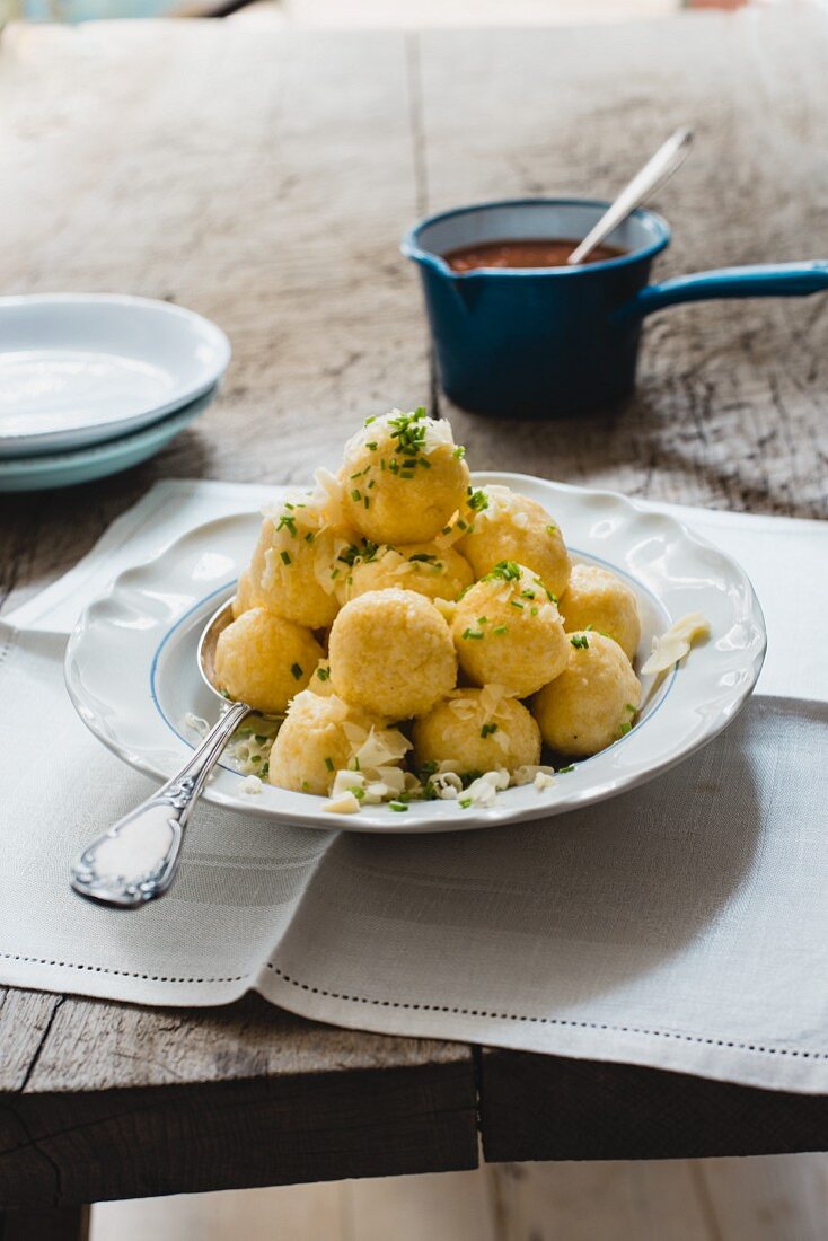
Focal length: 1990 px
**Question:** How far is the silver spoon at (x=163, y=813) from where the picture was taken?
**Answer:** 69.9 cm.

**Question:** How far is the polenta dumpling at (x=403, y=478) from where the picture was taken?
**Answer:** 78.1 cm.

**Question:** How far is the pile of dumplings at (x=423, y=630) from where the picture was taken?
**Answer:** 74.2 cm.

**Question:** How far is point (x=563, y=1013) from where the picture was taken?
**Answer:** 69.5 cm.

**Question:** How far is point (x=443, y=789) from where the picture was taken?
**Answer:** 73.1 cm.

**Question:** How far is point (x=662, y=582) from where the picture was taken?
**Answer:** 85.8 cm.

